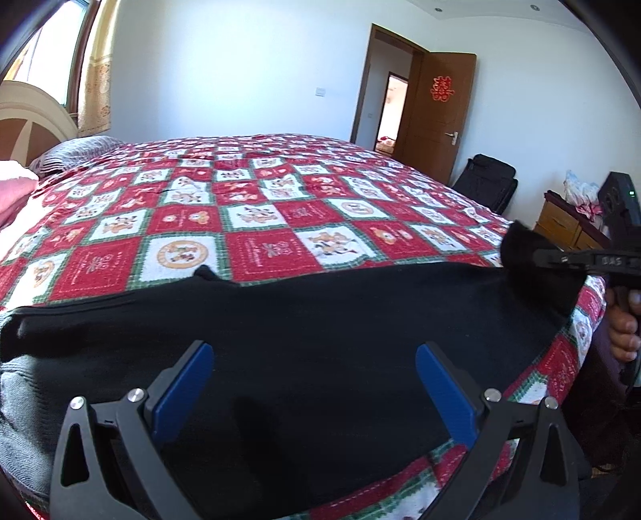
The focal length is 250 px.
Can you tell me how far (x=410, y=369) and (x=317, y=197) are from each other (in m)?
0.341

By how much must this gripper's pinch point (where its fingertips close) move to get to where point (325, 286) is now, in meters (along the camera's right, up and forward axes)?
(0.009, 0.024, 0.058)

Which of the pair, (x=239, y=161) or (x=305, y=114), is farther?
(x=305, y=114)

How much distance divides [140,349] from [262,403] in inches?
3.31

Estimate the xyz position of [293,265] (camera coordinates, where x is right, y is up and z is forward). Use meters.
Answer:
(-0.019, 0.008, 0.240)

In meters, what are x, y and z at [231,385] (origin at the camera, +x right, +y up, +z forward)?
(-0.045, -0.062, 0.121)

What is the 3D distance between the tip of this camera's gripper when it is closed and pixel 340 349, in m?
0.032

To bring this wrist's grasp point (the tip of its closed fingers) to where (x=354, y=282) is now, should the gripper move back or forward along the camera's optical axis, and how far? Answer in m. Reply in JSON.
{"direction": "forward", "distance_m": 0.069}

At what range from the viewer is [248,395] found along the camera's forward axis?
0.390 feet

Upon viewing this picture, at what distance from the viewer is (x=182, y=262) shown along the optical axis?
20.7 cm

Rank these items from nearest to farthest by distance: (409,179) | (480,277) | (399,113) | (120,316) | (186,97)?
(120,316)
(480,277)
(409,179)
(186,97)
(399,113)

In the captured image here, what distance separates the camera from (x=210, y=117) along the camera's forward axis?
1.755m

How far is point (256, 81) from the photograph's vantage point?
1702 millimetres

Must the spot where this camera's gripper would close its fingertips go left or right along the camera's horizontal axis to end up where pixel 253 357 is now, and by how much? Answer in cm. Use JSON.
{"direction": "left", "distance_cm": 3.5}

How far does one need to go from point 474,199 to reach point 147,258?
2426 mm

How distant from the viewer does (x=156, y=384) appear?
6.7cm

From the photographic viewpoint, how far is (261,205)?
1.186 feet

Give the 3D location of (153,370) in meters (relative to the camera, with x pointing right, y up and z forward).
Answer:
(-0.094, -0.058, 0.114)

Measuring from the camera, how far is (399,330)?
17.0cm

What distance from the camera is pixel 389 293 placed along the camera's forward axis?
0.198m

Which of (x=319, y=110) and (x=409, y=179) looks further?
(x=319, y=110)

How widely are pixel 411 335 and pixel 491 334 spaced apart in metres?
0.097

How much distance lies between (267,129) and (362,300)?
237.1 centimetres

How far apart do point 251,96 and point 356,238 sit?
2.252 metres

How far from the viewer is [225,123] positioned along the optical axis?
1852mm

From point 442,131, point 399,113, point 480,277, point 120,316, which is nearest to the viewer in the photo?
point 120,316

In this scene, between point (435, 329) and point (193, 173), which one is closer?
point (435, 329)
